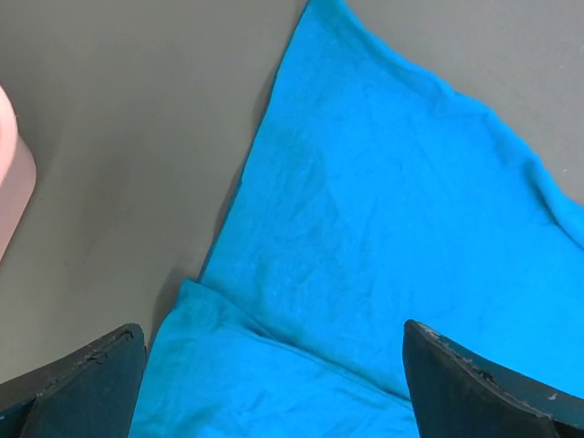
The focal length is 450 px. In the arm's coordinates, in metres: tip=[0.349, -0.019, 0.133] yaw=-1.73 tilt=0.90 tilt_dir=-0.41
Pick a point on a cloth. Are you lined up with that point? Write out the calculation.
Cloth: pixel (392, 205)
Going straight down, the gripper lands at: (215, 308)
Gap right in the image ~ 0.114 m
Gap up in the image ~ 0.063 m
Image right, in the arm's axes = (cos(yaw), sin(yaw)) = (cos(-1.73), sin(-1.73)) = (-0.159, -0.987)
Image up, in the arm's axes = (-sin(yaw), cos(yaw)) = (0.987, -0.159)
Move = gap right * image right + gap up * image up = 0.114 * (-0.159, -0.987) + 0.063 * (0.987, -0.159) = (0.044, -0.123) m
Goal = tip + move = (0.349, -0.019) + (0.044, -0.123) = (0.393, -0.142) m
Distance to move = sqrt(0.044**2 + (-0.123)**2) = 0.131 m
Lined up (within 0.02 m)? 0.131 >= 0.02, so no
